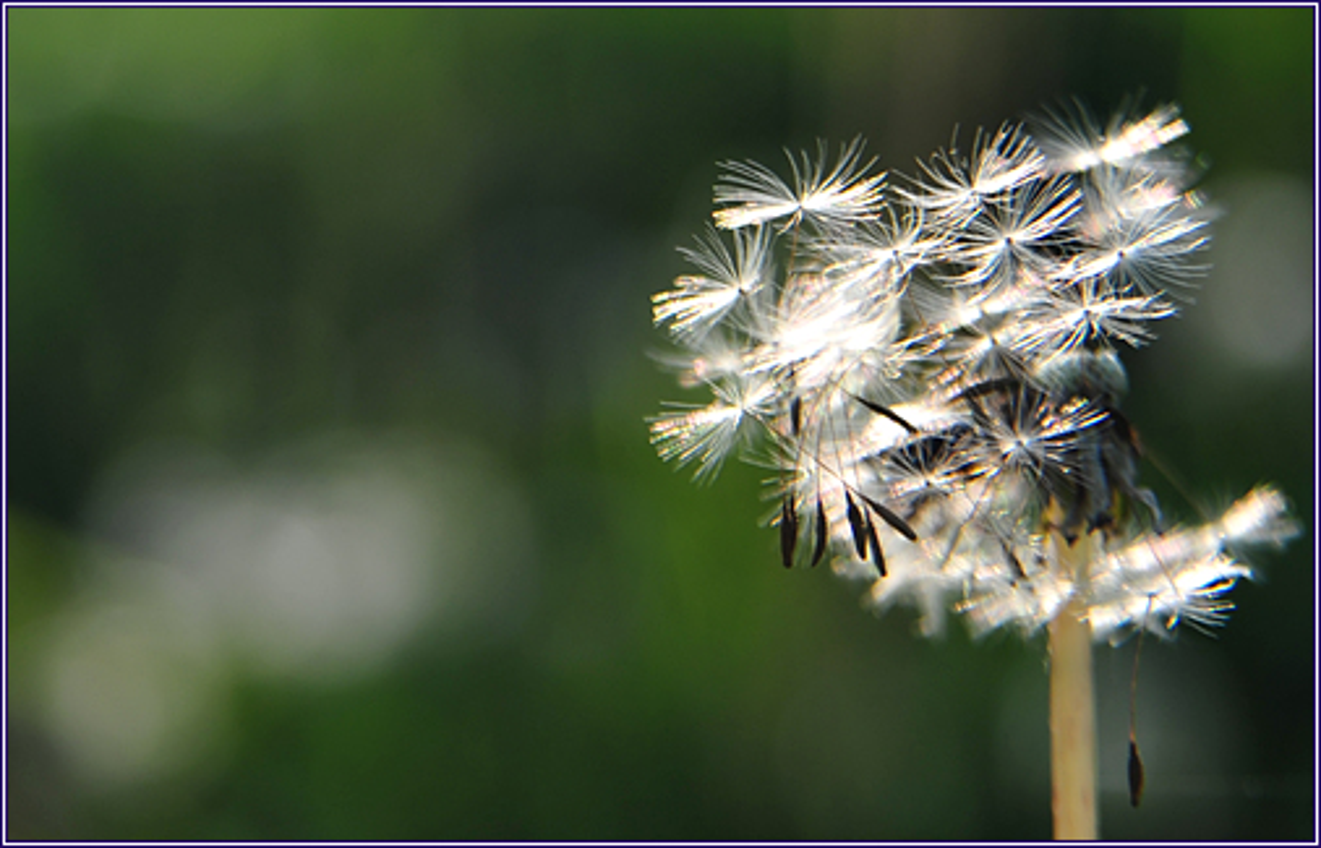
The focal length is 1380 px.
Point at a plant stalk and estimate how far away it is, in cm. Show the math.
Position in the image: (1071, 705)
Edges: (1058, 533), (1074, 838)
Apparent size = sqrt((1074 - 1058)^2 + (838 - 533)^2) = 305 px
Actual size: about 1.7 cm
Distance from the camera = focal length * actual size / apparent size = 1380 * 1.7 / 305 = 7.7 cm
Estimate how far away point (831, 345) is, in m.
0.09
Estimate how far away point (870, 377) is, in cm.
9.1
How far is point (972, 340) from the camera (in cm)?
9.0
